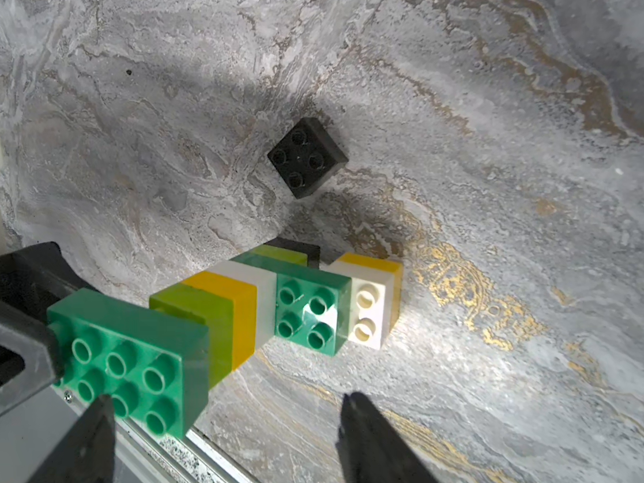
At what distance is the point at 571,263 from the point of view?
206 millimetres

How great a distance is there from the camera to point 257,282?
18.3 centimetres

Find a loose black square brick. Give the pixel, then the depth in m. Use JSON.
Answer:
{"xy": [308, 156], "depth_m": 0.216}

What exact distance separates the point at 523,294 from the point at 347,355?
0.325 feet

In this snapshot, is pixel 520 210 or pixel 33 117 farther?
pixel 33 117

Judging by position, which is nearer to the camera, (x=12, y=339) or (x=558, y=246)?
(x=12, y=339)

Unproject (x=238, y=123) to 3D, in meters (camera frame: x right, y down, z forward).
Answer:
(-0.057, -0.075, 0.252)

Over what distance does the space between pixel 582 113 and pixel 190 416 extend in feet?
0.647

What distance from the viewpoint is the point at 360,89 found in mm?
221

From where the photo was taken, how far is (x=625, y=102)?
0.611 feet

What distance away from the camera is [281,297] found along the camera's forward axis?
0.197 m

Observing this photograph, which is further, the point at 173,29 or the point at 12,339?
the point at 173,29

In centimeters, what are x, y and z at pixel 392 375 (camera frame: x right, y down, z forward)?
(3.7, 7.1, 24.8)

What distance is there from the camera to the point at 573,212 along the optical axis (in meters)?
0.201

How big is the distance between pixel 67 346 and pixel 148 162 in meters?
0.187

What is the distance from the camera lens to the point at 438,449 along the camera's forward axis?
0.810 feet

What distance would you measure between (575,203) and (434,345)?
0.303 ft

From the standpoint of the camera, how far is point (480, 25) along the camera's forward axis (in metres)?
0.196
